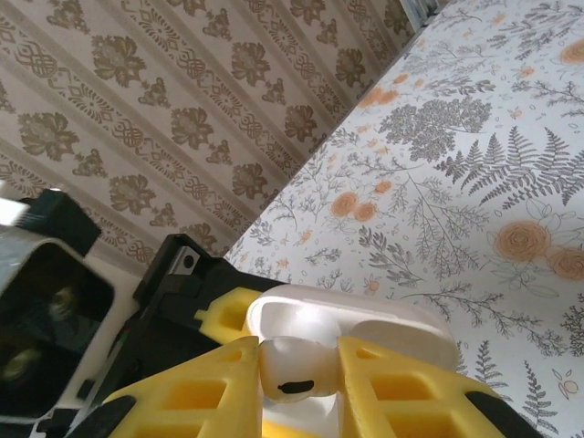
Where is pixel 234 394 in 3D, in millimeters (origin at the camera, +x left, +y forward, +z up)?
(11, 64, -32)

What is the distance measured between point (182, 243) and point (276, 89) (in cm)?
50.6

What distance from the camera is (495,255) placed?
12.11 inches

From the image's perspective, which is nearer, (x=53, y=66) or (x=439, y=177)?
(x=439, y=177)

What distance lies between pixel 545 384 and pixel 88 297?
279 millimetres

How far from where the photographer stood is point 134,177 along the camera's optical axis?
0.55 m

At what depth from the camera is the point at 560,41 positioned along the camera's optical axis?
1.314 ft

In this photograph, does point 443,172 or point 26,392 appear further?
point 443,172

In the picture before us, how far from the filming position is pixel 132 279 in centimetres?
14.9

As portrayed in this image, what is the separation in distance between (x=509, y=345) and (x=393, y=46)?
23.93 inches

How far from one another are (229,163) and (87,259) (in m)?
0.51

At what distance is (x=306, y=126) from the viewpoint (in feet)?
2.17

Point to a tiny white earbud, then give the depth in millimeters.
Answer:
(294, 364), 82 millimeters

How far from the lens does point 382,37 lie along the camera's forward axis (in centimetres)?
67.3

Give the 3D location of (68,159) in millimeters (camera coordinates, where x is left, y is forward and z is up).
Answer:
(322, 504, 85)

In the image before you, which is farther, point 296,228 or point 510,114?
point 296,228

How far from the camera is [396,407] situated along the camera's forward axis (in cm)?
5.9

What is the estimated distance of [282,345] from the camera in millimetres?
84
